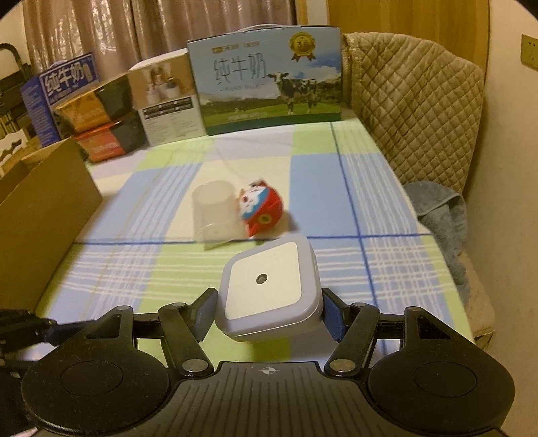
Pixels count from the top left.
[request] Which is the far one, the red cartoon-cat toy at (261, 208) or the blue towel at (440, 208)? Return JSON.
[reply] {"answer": "blue towel"}
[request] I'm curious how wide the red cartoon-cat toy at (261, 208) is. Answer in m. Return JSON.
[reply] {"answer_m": 0.043}
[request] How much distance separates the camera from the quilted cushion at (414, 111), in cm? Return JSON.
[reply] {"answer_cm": 49.3}
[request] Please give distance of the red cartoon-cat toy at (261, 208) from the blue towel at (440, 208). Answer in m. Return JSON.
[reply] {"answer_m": 0.559}
